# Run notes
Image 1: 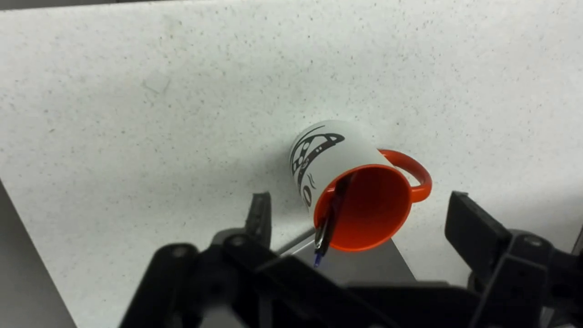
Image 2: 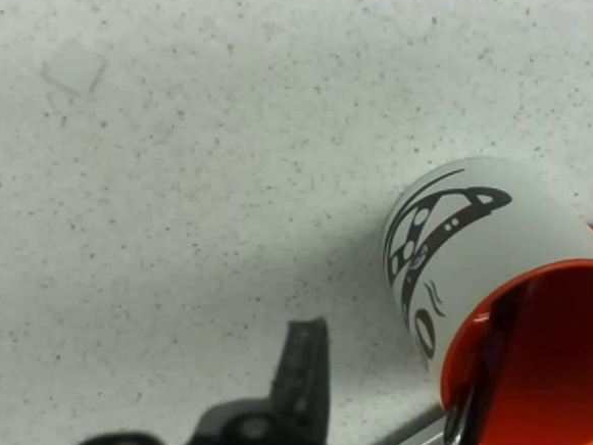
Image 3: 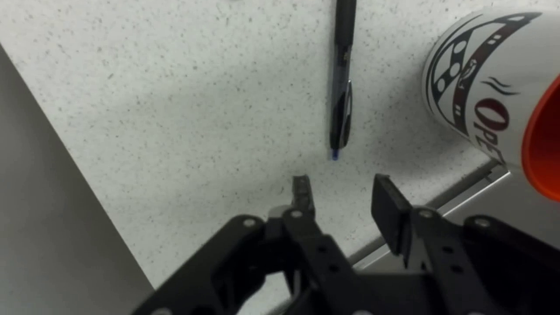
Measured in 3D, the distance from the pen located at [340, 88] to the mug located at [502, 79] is 9.4 cm.
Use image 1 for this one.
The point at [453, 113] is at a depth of 35.8 cm.
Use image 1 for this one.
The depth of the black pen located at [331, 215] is 26.8 cm.
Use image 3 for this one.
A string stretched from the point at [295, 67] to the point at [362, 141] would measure 7.5 cm.
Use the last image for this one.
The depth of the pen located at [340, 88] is 21.8 cm.
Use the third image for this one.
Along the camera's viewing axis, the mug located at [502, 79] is 14.9 cm out.
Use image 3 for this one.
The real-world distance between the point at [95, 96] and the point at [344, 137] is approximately 17.3 cm.
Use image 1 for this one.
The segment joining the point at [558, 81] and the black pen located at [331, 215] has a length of 30.9 cm.
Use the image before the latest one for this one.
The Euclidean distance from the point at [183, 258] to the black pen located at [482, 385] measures 13.7 cm.
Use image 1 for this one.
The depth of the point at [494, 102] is 36.3 cm.
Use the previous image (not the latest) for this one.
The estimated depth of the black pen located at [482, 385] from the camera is 24.5 cm.
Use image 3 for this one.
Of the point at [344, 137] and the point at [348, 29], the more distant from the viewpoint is the point at [344, 137].
